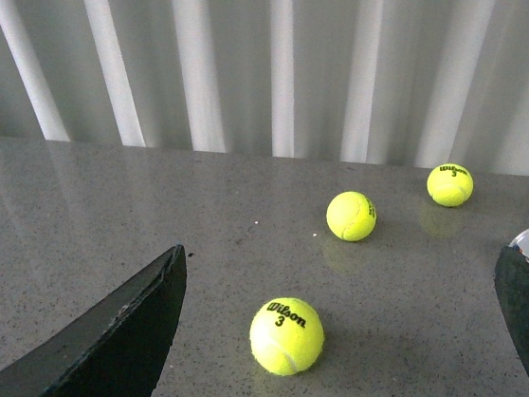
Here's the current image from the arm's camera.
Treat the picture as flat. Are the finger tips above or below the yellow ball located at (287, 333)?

above

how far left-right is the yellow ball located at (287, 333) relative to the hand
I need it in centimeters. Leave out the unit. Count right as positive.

-2.2

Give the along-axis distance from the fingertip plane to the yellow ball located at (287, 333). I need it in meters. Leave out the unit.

0.136

